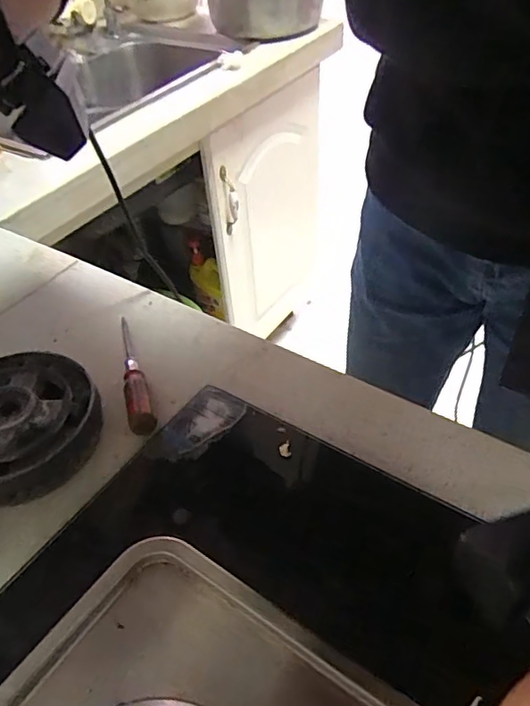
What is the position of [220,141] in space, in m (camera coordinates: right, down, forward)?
(-0.085, -0.388, 1.022)

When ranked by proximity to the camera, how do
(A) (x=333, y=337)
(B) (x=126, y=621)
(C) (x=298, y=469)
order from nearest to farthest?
(B) (x=126, y=621), (C) (x=298, y=469), (A) (x=333, y=337)

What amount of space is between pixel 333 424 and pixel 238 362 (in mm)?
102

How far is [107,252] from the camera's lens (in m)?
1.28

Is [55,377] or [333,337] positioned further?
[333,337]

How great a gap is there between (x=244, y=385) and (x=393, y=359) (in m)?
0.22

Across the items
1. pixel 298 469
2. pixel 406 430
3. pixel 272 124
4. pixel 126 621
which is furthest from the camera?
pixel 272 124

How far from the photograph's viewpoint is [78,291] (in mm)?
554

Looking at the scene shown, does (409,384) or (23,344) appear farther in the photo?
(409,384)

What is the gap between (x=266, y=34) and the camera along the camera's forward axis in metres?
1.07

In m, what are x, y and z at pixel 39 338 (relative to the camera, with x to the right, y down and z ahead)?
(-0.214, -0.011, 0.491)

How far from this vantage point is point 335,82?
123.1cm

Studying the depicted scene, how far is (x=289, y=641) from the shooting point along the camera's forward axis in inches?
11.24

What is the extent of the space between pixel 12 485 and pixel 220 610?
172 millimetres

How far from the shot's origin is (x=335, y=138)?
133.4 centimetres

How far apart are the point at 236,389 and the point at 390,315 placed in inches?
8.67

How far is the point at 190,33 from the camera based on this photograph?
1.28 metres

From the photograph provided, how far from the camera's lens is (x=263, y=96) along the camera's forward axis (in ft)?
3.57

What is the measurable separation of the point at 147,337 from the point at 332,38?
3.185 feet

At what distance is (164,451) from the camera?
1.241 ft

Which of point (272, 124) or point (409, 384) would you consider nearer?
point (409, 384)

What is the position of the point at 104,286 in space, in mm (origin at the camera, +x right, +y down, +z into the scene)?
(-170, -67, 556)
